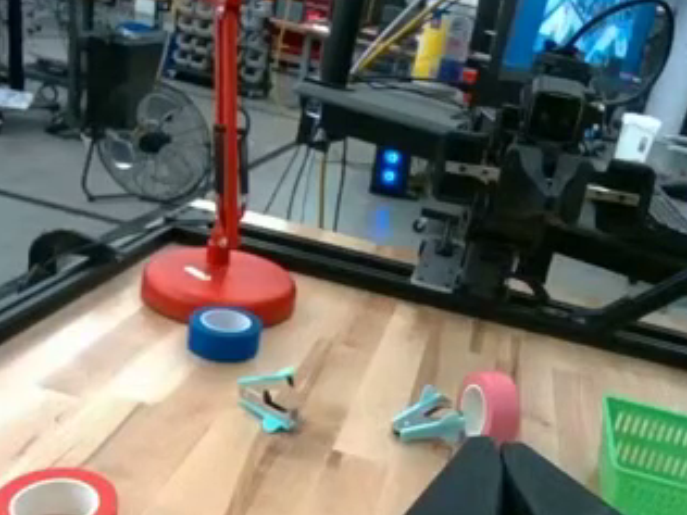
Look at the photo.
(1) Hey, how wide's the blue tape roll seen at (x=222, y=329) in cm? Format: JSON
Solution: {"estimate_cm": 5.9}
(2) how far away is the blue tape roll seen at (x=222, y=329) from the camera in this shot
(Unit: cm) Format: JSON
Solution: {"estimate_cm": 61.8}
